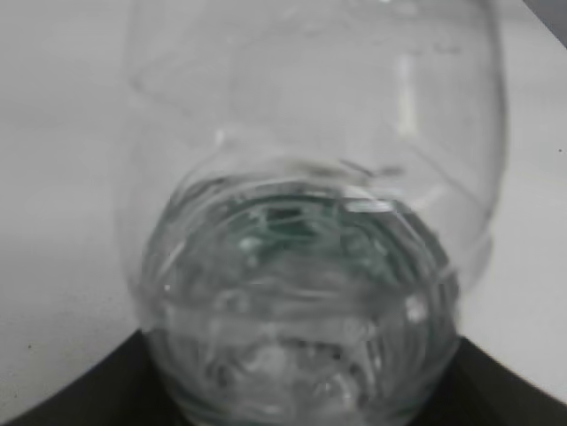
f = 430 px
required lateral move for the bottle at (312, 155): Right.
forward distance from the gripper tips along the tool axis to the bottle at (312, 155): 0.186 meters.
